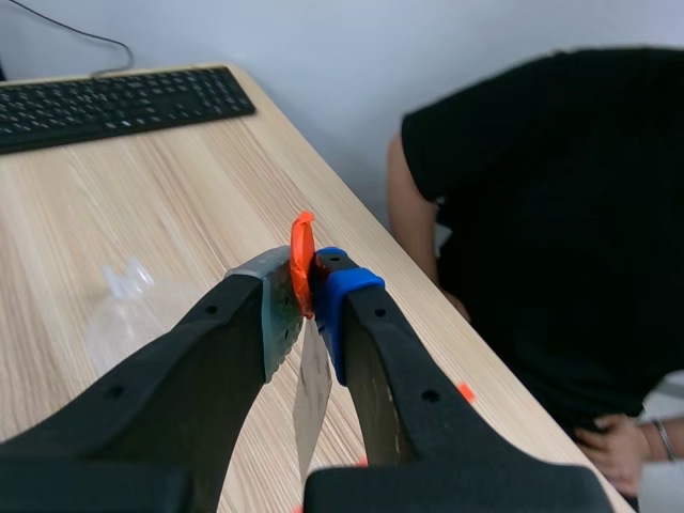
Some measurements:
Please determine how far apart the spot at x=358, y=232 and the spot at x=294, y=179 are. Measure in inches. Straight line: 4.8 inches.
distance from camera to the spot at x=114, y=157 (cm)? Approximately 52.5 centimeters.
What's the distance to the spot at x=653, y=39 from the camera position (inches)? About 24.8 inches from the camera.
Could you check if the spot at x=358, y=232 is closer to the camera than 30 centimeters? No
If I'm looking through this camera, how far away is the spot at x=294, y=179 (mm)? That's 587 millimeters.
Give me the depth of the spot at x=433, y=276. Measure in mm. Looks like 709 millimeters.
